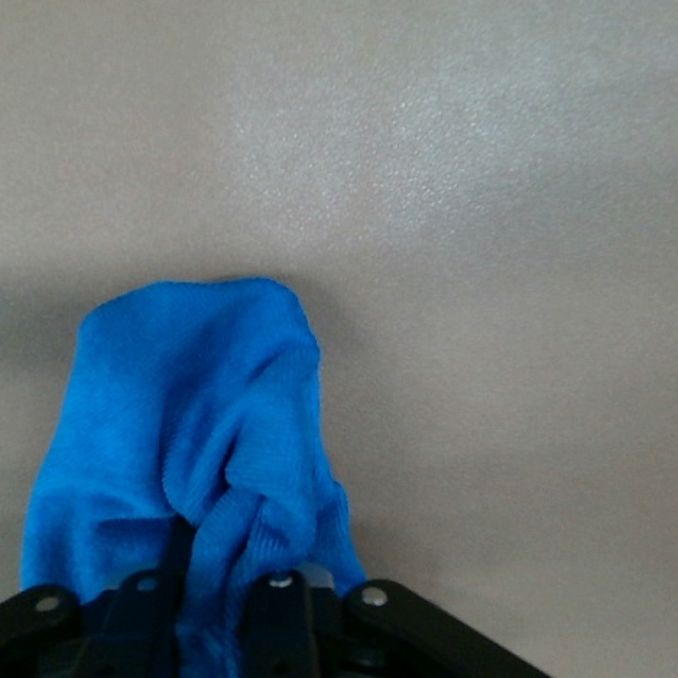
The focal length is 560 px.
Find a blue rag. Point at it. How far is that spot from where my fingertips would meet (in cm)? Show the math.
Where the fingertips would meet: pixel (226, 537), depth ~ 16.4 cm
Blue rag: pixel (191, 409), depth ~ 13.2 cm
Forward = object depth - fingertip depth = 13.2 - 16.4 = -3.2 cm
Right of the fingertips ~ -0.6 cm
Down from the fingertips ~ -4.2 cm
Total distance = sqrt(forward**2 + right**2 + down**2) = sqrt((-3.2)**2 + (-0.6)**2 + (-4.2)**2) = 5.3 cm
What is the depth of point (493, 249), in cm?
14.2
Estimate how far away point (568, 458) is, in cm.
15.2
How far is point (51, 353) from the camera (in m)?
0.146
